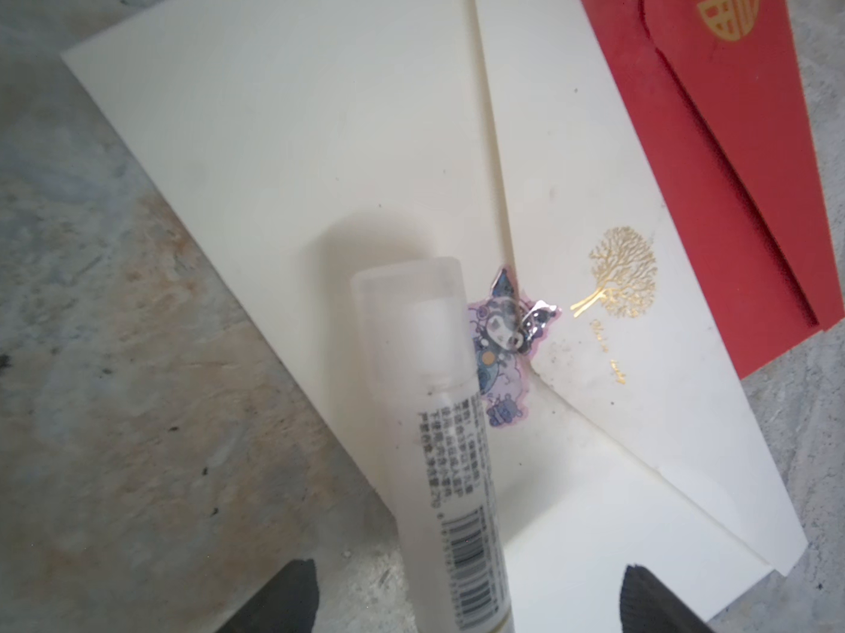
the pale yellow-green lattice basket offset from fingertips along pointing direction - no pale yellow-green lattice basket in view
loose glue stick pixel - (450, 465)
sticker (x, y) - (502, 334)
